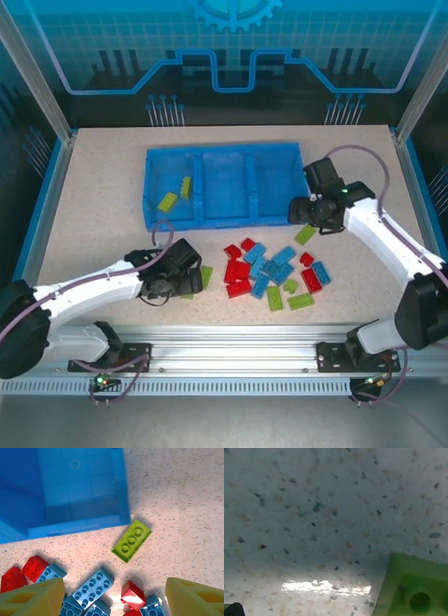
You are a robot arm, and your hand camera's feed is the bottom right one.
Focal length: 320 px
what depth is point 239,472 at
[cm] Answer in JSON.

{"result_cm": 11.9}

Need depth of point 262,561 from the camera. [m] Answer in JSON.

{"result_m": 0.128}

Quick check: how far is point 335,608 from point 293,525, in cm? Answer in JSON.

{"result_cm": 3.8}

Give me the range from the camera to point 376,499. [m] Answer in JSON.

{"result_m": 0.121}

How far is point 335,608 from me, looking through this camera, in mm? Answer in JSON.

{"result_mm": 133}

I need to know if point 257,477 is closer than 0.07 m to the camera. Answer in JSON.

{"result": false}

